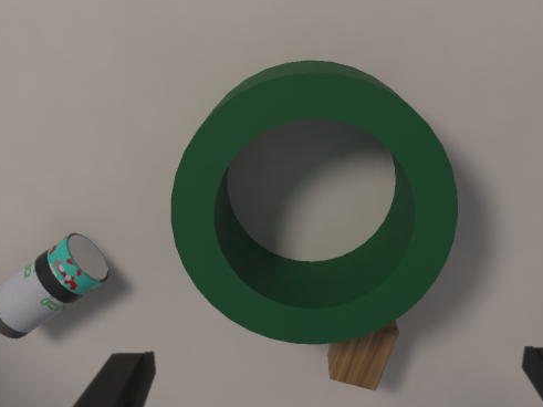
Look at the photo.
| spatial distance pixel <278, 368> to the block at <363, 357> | 5 centimeters |
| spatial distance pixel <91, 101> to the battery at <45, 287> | 8 centimeters |
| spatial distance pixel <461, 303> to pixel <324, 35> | 14 centimeters |
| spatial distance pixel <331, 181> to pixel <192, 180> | 7 centimeters |
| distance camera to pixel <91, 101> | 27 centimeters |
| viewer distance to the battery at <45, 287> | 27 centimeters |
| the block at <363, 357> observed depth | 28 centimeters |
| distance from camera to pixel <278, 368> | 31 centimeters |
